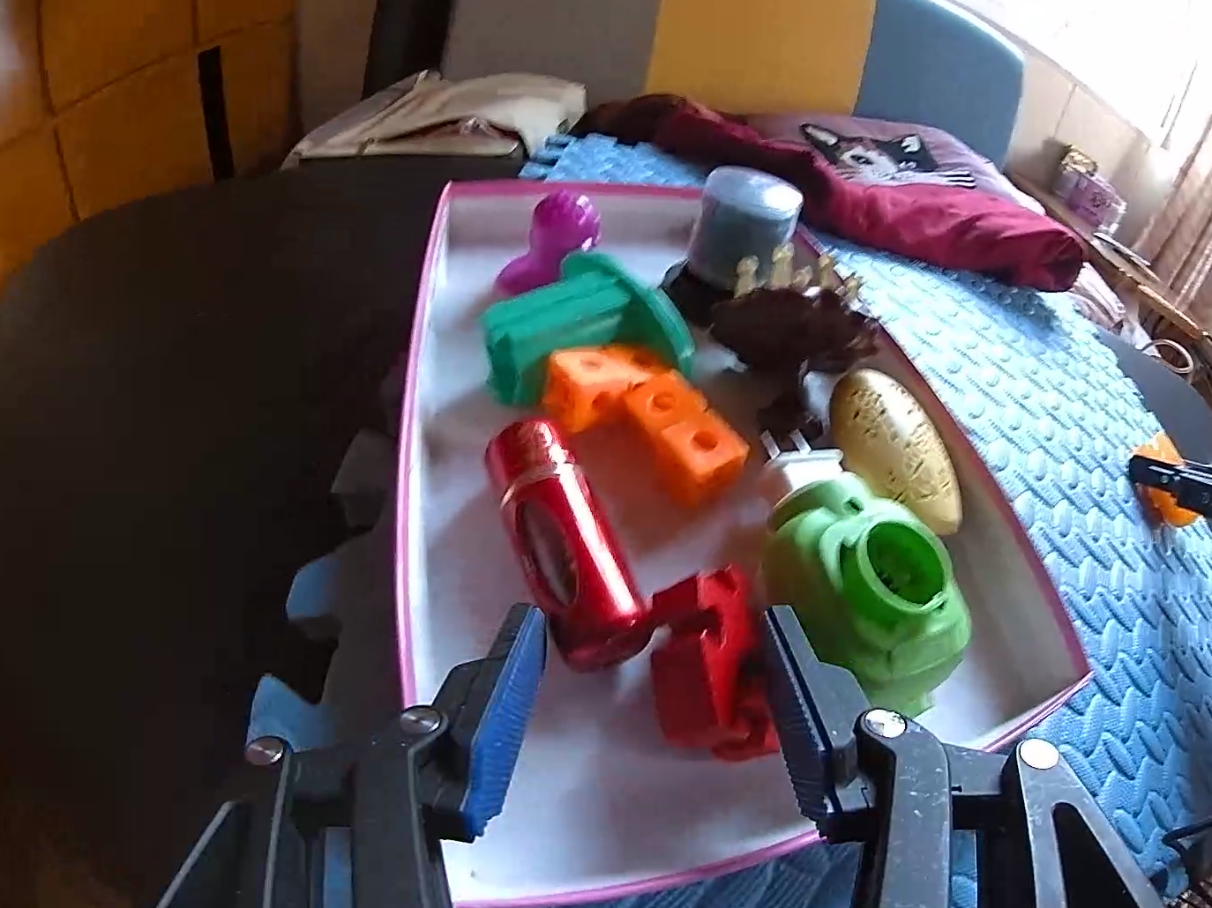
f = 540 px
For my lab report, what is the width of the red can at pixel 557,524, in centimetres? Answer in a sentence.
The red can at pixel 557,524 is roughly 2.3 centimetres across.

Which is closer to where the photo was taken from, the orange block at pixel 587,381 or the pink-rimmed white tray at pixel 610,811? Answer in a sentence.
Of the orange block at pixel 587,381 and the pink-rimmed white tray at pixel 610,811, the one in front from the camera's view is the pink-rimmed white tray.

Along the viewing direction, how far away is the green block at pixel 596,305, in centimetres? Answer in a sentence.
In this image, the depth of the green block at pixel 596,305 is roughly 17.5 centimetres.

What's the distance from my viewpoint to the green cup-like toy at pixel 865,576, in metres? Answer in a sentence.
The range from the camera to the green cup-like toy at pixel 865,576 is 0.116 metres.

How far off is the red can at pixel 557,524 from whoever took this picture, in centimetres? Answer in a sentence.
From the viewpoint of this photo, the red can at pixel 557,524 is 12.5 centimetres away.

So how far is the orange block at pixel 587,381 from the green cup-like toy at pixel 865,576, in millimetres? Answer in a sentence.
A straight line from the orange block at pixel 587,381 to the green cup-like toy at pixel 865,576 would be 98 millimetres long.

